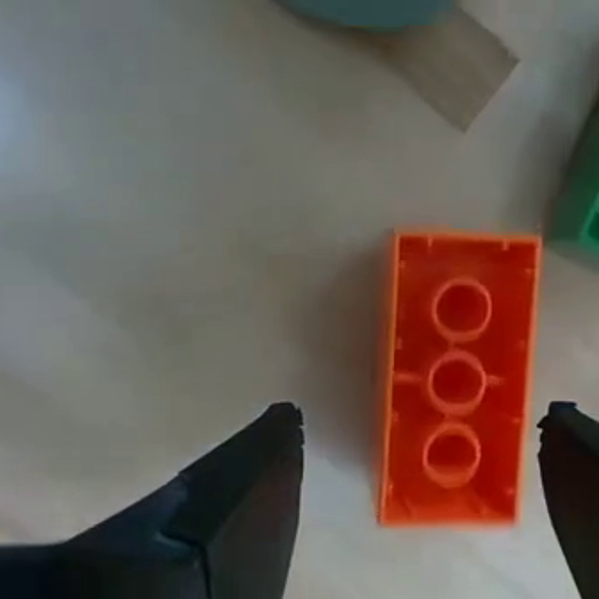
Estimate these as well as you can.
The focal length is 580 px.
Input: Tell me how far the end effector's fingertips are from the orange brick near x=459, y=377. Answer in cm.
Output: 2.0
